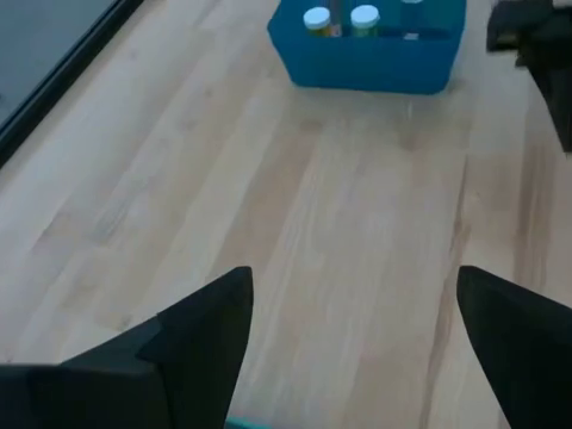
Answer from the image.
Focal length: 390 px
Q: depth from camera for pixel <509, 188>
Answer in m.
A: About 0.306 m.
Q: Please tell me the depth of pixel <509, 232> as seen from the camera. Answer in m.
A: I'd estimate 0.287 m.
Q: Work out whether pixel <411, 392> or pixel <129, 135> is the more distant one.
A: Pixel <129, 135> is deeper.
